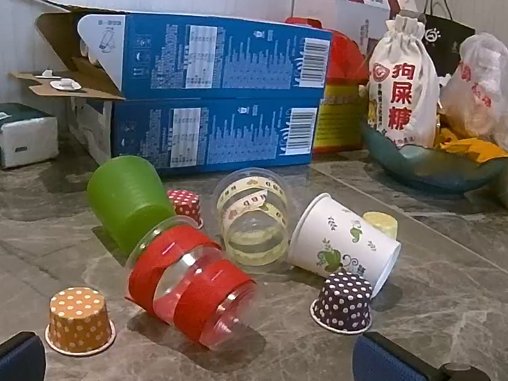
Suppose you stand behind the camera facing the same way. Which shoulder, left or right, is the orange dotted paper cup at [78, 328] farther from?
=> Right
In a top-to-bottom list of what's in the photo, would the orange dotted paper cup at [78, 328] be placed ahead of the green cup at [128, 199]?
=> No
